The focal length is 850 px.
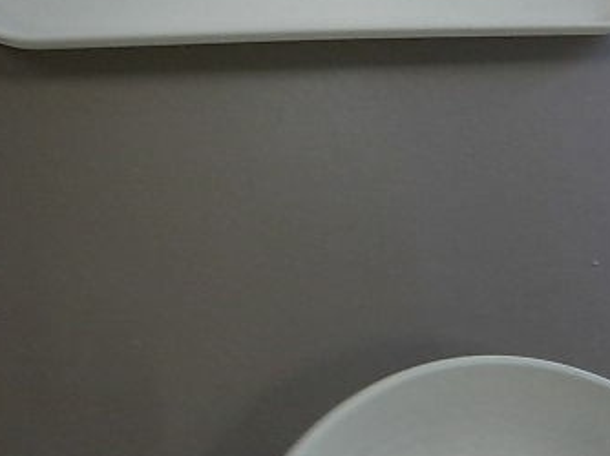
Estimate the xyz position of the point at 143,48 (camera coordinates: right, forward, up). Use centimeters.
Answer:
(-6.4, 33.2, 7.1)

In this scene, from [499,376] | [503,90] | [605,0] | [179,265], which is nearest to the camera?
[499,376]

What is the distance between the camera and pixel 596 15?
14.92 inches

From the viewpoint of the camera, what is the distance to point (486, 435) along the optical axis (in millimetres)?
293

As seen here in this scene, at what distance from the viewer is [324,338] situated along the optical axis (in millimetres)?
304

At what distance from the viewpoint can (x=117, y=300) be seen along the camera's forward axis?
0.968 ft

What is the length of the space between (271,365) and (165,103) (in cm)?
10.8

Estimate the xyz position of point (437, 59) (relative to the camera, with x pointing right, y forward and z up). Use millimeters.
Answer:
(56, 357, 72)

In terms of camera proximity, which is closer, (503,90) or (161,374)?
(161,374)

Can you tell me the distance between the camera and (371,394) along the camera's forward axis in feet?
0.890

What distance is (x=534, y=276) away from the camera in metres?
0.328

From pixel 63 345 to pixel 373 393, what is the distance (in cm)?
10.3

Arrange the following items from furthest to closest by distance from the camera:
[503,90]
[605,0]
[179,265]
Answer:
[605,0] > [503,90] > [179,265]

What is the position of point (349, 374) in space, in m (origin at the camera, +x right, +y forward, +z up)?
(0.016, 0.301, -0.051)

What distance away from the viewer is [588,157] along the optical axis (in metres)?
0.353

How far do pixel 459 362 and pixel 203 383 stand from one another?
0.279 ft

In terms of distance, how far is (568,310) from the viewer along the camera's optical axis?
1.069 ft

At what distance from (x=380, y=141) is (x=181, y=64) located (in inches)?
3.34

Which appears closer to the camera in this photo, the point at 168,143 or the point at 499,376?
the point at 499,376

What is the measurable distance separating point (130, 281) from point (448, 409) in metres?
0.116

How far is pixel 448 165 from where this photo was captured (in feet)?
1.113

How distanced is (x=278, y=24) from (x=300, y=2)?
1.6cm

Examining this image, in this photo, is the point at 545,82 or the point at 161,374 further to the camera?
the point at 545,82
